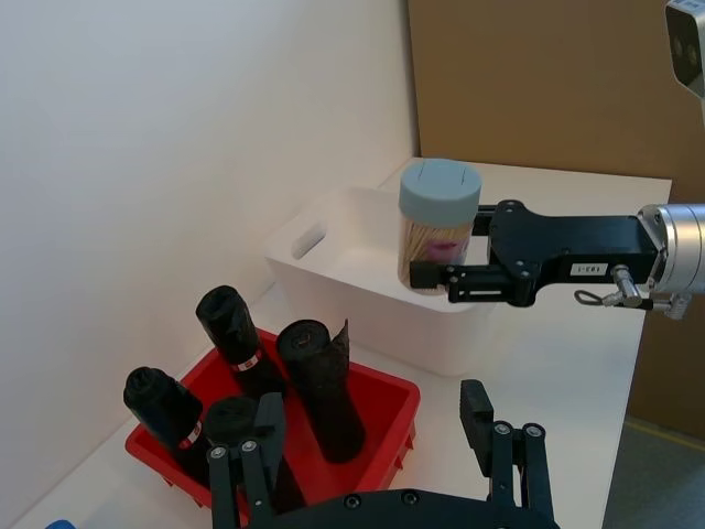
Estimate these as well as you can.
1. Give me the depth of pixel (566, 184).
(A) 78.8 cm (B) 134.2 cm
(A)
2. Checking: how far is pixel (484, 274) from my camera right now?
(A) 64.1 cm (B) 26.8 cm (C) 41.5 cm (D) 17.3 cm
(B)
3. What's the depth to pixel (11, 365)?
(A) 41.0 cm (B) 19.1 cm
(A)
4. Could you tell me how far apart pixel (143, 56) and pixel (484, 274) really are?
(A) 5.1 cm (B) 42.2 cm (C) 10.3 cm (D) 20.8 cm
(B)
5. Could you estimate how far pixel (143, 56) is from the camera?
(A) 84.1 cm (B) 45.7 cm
(B)
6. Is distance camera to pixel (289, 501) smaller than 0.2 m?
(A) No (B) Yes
(A)
